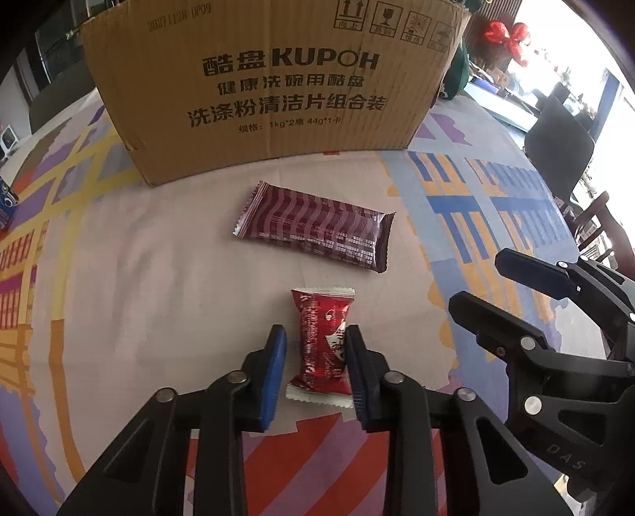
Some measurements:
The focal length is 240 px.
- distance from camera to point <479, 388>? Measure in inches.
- roughly 4.8 inches
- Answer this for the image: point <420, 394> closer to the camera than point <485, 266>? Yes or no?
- yes
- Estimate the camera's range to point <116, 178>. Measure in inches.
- roughly 6.3 inches
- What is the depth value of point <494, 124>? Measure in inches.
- roughly 10.6 inches
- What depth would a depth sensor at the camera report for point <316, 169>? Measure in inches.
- roughly 6.9 inches
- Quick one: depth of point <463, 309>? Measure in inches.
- roughly 3.9 inches
